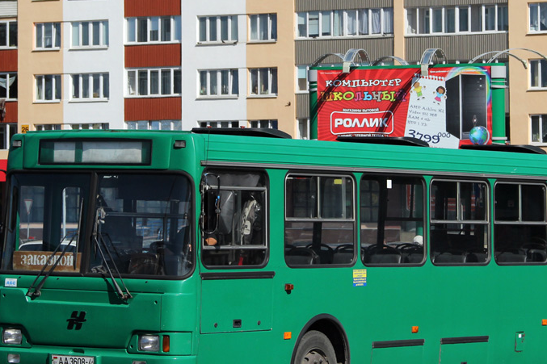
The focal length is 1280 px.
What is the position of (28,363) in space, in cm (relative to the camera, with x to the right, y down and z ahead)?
(-226, 168, 1200)

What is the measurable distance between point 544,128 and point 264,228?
55.0m

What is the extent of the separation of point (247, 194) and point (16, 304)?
239 centimetres

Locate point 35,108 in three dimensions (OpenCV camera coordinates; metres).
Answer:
(-13.24, -4.09, 72.05)

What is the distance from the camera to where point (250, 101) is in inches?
2710

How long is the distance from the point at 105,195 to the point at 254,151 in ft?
4.70

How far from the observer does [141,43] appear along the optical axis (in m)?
70.4

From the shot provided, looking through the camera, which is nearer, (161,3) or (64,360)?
(64,360)

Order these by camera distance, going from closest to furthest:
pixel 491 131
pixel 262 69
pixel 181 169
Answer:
1. pixel 181 169
2. pixel 491 131
3. pixel 262 69

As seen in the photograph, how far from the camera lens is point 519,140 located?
65.6 meters

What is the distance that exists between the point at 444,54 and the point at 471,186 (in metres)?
52.1

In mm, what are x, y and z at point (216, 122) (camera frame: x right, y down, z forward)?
(-3035, -3215, 69230)

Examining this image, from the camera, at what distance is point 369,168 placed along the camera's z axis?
43.3 ft

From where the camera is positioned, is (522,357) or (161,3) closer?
(522,357)

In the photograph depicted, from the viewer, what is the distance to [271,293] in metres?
12.1

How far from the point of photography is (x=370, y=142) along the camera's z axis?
44.6ft

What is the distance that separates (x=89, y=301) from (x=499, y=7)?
184 ft

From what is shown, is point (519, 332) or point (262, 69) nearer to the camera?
point (519, 332)

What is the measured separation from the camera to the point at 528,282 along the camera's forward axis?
15.2 m

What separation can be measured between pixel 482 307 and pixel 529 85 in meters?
52.2

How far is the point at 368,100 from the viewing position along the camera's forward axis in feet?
143

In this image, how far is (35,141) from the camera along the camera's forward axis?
1237cm

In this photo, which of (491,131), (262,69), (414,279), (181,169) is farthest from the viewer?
(262,69)
